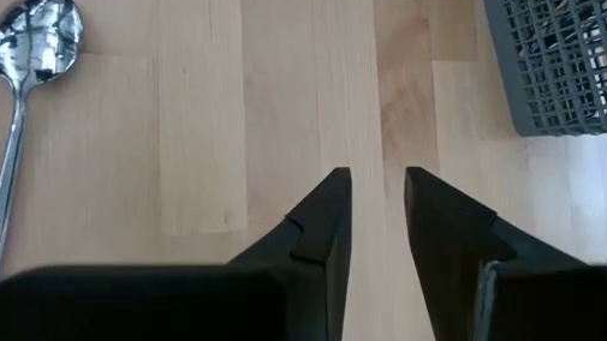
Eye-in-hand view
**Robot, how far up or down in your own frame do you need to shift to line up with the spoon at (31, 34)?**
Up: 3.0 centimeters.

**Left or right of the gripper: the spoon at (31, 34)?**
Left.

